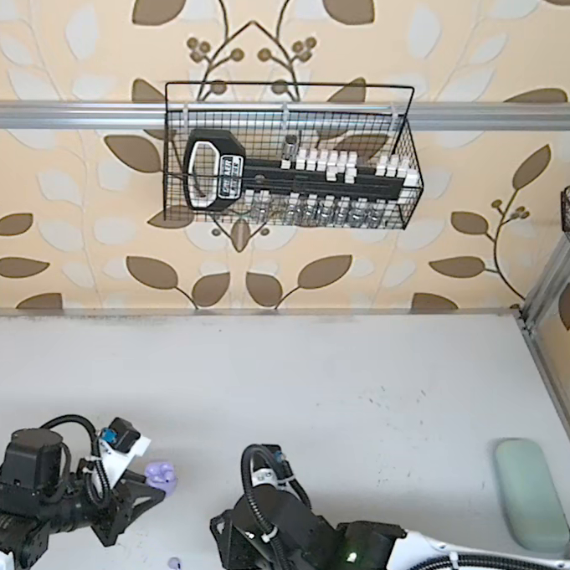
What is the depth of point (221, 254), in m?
1.154
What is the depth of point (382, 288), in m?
1.217
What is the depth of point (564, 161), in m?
1.002
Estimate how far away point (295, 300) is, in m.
1.239
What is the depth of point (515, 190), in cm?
104.9
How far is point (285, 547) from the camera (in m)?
0.597
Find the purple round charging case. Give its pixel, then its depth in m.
(161, 474), 0.820 m
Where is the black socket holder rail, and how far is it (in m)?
(333, 187), 0.840 m
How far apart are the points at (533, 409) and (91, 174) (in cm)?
87.3
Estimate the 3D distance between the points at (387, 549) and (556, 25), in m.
0.764
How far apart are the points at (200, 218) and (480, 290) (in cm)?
57.1
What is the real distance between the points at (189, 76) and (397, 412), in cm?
65.0
